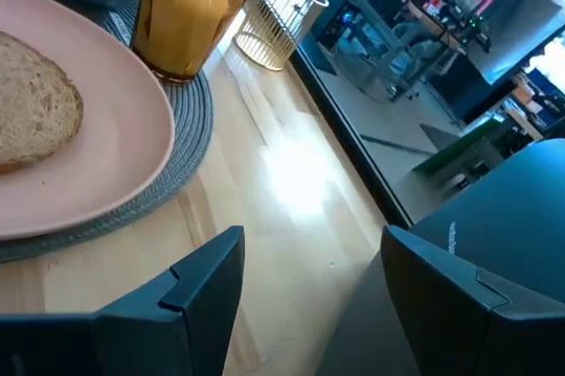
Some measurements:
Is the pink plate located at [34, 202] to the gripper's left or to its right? Left, as far as I can tell.
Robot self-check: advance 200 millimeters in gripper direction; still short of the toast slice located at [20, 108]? No.
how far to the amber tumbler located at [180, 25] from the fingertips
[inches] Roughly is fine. About 9 inches from the amber tumbler located at [180, 25].
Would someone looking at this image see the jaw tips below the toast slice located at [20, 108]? Yes.
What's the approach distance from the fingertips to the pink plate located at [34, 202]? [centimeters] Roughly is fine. 6 centimeters in the pointing direction.
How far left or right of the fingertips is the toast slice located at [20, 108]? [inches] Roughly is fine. It comes to 6 inches left.
